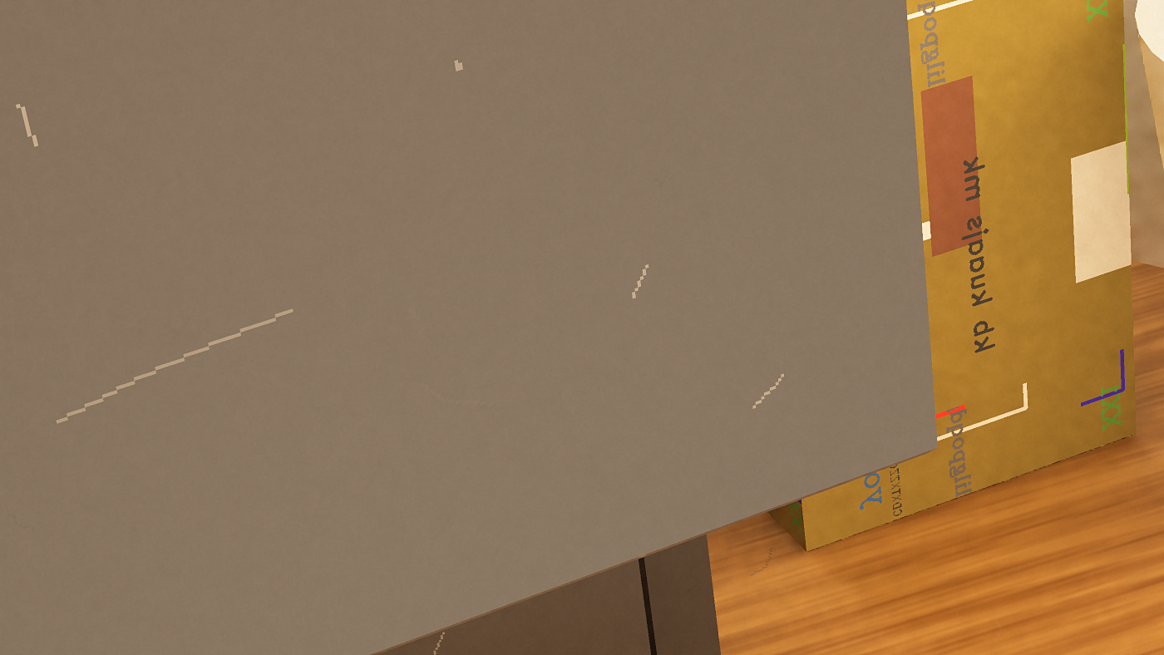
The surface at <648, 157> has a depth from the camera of 11.2 inches.
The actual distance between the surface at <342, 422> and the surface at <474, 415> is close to 0.6 inches.
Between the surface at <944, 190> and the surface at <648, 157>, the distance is 8.3 inches.
